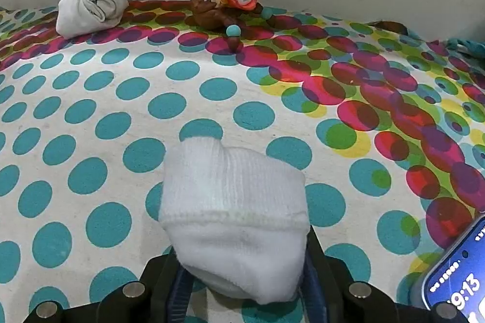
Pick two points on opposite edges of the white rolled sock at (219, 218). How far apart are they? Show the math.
Real span ≈ 4.6 cm
Endpoints: (159, 208), (308, 233)
Apparent span = √((308 - 159)² + (233 - 208)²) = 151 px
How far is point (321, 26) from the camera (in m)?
0.255
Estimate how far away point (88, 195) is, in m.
0.139
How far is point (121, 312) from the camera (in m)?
0.064
